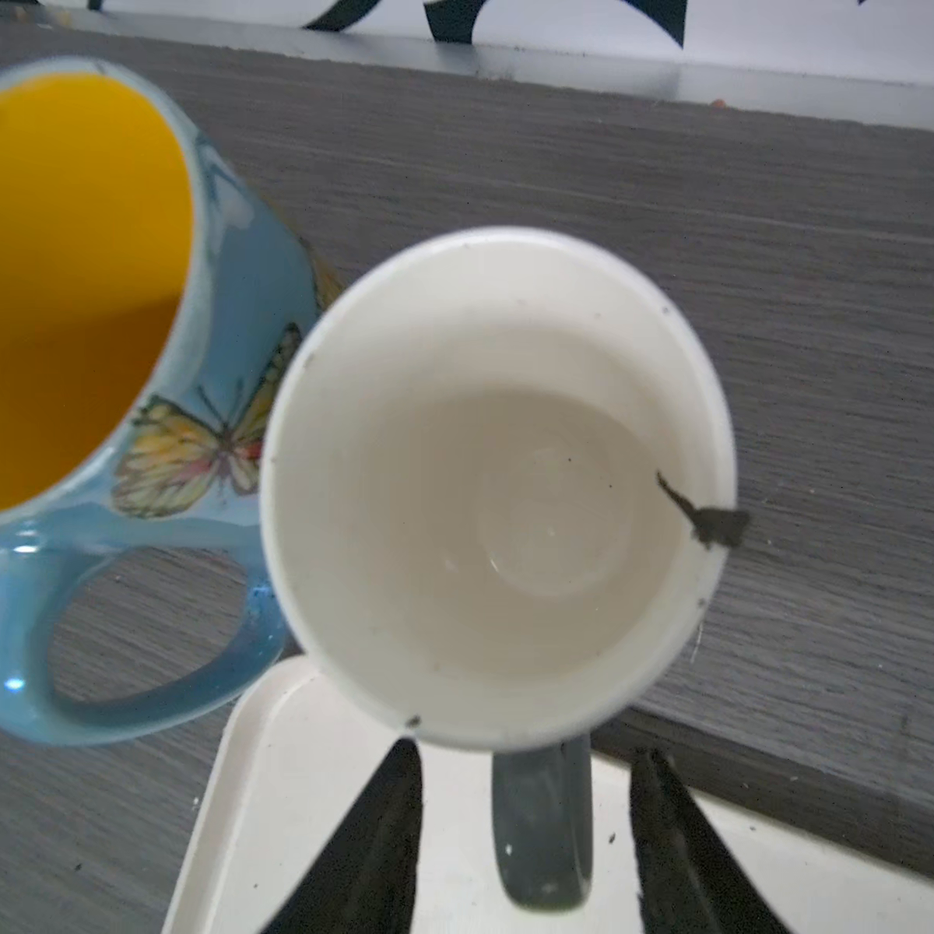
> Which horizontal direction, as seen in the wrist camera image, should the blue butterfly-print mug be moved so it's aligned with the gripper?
right
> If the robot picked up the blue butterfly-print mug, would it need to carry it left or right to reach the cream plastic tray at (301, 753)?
right
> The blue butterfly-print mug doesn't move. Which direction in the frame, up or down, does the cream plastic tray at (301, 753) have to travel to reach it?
up
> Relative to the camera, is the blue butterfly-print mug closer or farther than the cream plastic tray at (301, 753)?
closer
